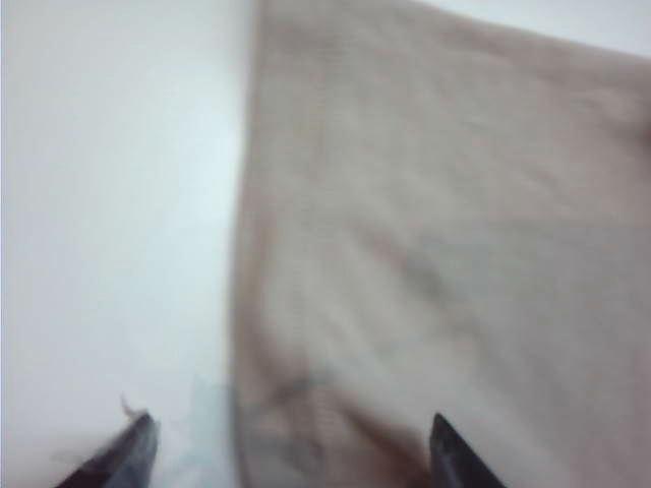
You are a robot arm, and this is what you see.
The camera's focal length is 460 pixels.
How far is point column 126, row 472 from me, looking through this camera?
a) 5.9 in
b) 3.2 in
b

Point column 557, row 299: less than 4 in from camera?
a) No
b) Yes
a

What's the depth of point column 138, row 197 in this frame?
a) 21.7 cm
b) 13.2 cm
b

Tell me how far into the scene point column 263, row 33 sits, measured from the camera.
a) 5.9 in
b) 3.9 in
a

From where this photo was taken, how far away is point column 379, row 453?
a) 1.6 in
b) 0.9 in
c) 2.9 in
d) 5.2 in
d

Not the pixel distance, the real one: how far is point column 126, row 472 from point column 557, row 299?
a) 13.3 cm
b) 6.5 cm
a

